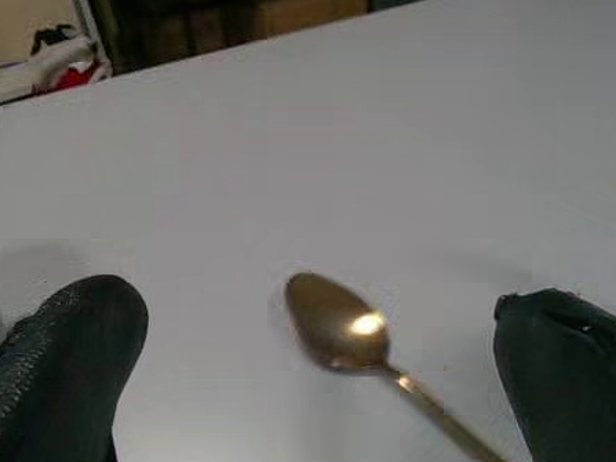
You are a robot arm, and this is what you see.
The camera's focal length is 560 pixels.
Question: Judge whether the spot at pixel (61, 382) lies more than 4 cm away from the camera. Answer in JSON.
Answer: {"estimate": true}

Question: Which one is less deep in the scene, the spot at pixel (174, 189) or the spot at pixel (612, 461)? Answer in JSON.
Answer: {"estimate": "spot at pixel (612, 461)"}

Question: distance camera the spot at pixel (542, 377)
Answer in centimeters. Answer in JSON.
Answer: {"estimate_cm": 8.9}

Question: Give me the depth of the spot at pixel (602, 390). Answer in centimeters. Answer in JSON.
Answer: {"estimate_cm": 7.5}

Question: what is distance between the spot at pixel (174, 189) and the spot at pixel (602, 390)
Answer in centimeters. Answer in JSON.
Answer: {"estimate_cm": 37.0}

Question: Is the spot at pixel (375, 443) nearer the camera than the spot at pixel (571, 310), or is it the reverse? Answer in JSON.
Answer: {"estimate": "spot at pixel (571, 310)"}

